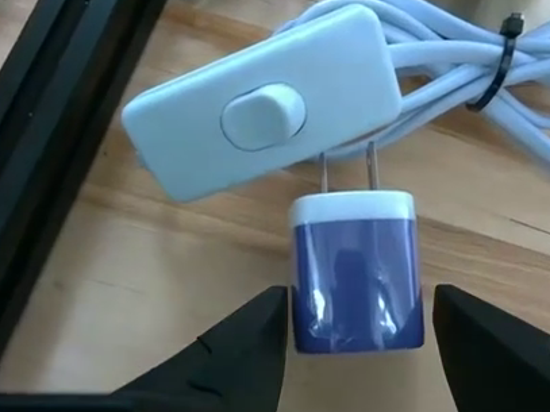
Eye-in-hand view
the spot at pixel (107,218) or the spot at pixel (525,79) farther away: the spot at pixel (107,218)
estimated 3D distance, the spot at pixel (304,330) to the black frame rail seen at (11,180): 80 millimeters
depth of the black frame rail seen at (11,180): 113 millimeters
